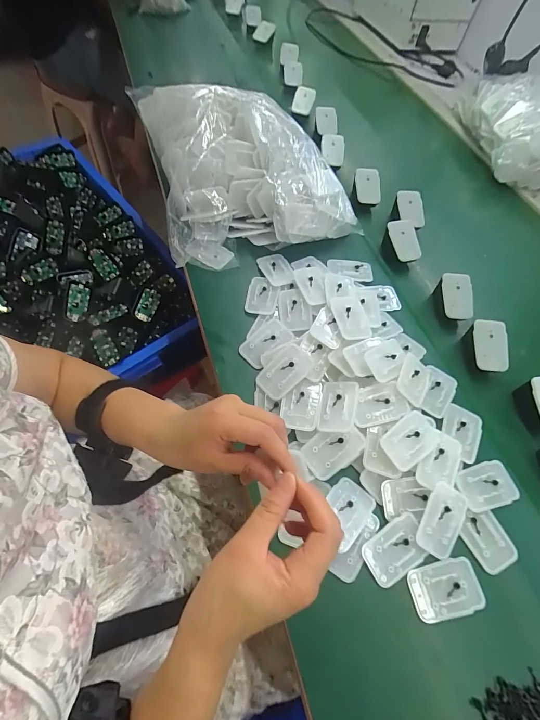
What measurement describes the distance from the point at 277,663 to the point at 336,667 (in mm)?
110

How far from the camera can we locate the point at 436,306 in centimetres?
51.6

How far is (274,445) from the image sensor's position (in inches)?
10.32

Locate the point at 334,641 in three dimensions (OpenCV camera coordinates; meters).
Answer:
(0.060, 0.260, 0.312)

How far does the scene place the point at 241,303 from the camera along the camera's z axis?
480 millimetres

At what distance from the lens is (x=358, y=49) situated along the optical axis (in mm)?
822

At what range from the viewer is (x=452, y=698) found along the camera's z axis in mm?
292

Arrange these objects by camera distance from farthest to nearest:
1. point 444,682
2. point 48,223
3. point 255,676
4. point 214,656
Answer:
point 48,223 > point 255,676 > point 444,682 > point 214,656

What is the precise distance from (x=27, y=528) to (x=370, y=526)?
0.30 metres

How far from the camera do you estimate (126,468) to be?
349 mm

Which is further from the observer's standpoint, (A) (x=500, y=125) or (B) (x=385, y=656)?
(A) (x=500, y=125)

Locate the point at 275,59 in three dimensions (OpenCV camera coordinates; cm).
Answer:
(1.4, -74.3, 83.3)

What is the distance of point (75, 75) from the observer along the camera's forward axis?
1084 mm

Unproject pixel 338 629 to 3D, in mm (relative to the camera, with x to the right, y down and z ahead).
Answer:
(65, 252, 316)

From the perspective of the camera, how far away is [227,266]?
503 mm

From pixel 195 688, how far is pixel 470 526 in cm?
29.8

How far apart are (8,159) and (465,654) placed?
1.02 meters

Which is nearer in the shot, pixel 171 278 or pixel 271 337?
pixel 271 337

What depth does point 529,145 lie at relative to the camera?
587mm

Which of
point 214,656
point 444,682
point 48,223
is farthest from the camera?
point 48,223

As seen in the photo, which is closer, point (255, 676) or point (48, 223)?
point (255, 676)

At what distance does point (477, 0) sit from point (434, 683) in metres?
1.27

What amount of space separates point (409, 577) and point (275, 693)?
21.0 centimetres
